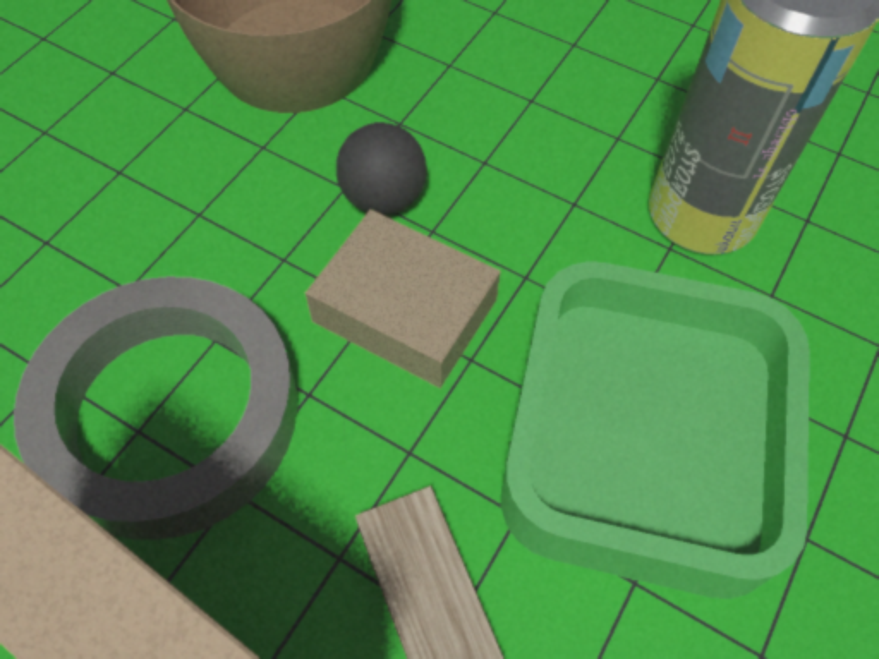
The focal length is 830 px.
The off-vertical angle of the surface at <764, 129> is 0 degrees.
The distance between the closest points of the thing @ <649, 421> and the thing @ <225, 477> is 3 inches.
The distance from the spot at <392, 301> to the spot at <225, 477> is 4 inches.
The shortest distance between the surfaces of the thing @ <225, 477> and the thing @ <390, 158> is 3 inches.
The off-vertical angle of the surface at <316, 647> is 90 degrees.
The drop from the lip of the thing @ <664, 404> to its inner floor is 1 inch.
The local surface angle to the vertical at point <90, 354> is 0 degrees.
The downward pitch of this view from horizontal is 60 degrees.
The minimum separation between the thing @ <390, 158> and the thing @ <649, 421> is 3 inches.
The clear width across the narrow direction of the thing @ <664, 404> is 4 inches.
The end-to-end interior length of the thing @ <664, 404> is 4 inches.
